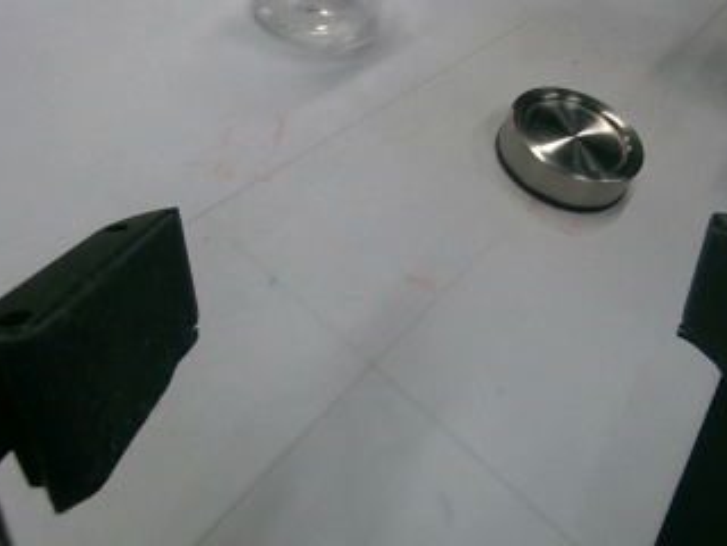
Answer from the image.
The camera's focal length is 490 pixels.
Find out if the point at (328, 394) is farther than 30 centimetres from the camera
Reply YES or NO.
NO
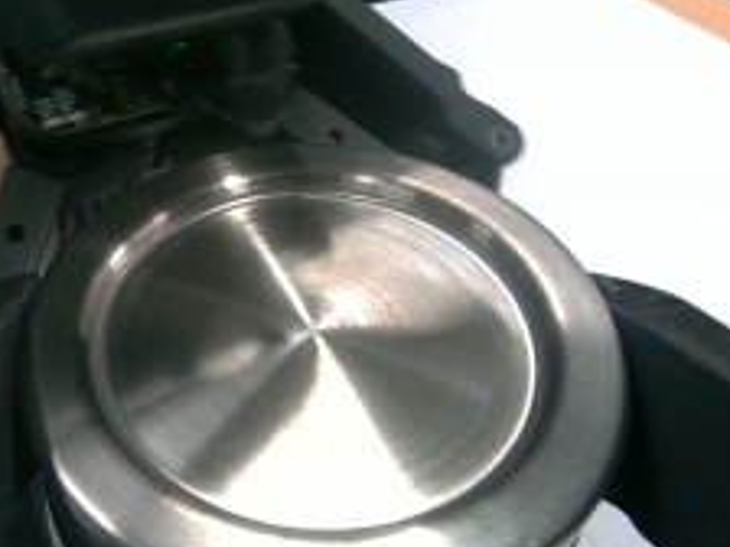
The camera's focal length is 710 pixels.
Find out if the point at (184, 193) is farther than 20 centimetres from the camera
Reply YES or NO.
NO
